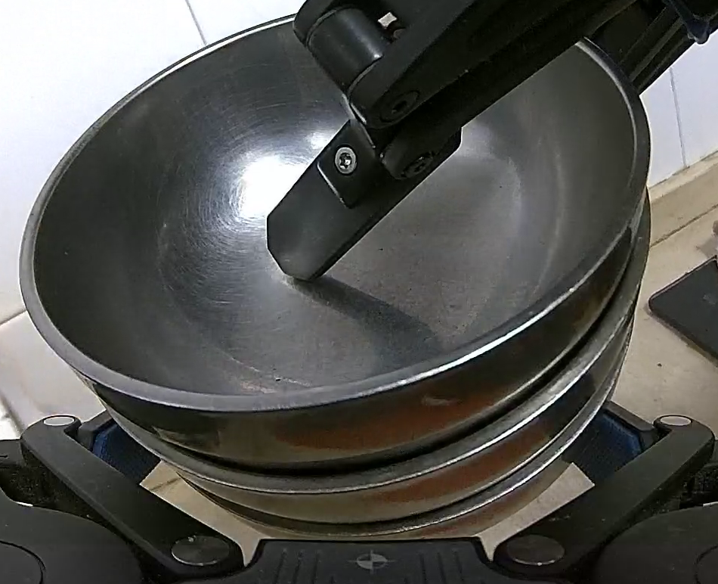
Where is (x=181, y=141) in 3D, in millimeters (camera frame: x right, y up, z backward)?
(-51, 42, -152)

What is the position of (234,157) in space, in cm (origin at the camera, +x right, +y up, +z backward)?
(-3.7, 3.9, -16.0)

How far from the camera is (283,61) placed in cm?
15.7

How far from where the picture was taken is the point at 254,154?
0.162 metres

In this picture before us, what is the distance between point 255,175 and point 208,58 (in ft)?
0.122

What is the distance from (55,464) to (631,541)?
0.084 metres

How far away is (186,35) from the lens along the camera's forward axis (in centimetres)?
35.7

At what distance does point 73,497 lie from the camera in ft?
0.244

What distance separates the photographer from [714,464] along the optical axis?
0.253 ft

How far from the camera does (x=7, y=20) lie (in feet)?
1.034

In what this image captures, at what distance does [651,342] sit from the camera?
300 mm

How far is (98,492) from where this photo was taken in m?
0.073

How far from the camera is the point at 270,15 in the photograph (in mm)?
366

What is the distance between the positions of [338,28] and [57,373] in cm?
39.8

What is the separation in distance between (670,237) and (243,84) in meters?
0.338

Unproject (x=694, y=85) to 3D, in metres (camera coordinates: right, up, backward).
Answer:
(0.310, 0.185, -0.430)

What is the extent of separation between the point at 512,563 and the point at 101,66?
401 millimetres

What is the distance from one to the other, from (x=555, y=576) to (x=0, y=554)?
67 mm
